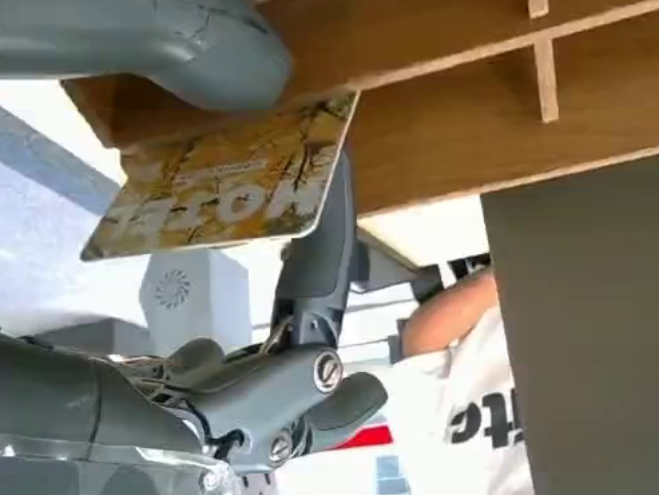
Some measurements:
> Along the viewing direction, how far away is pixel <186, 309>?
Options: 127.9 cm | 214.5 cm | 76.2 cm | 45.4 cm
127.9 cm
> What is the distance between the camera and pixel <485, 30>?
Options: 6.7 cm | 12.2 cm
12.2 cm
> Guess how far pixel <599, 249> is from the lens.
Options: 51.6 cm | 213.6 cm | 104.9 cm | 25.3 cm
25.3 cm
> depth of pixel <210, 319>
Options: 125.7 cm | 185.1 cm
125.7 cm
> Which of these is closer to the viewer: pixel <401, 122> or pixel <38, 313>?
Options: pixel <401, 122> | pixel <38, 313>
pixel <401, 122>
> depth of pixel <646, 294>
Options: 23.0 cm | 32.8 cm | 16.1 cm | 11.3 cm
23.0 cm
